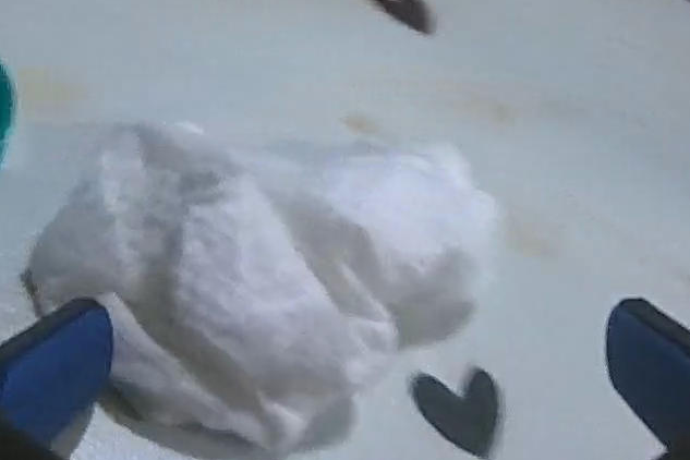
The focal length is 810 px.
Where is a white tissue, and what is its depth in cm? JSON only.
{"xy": [261, 282], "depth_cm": 15.8}
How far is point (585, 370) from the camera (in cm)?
23.1
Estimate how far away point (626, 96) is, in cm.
37.0
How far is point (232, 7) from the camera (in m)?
0.28
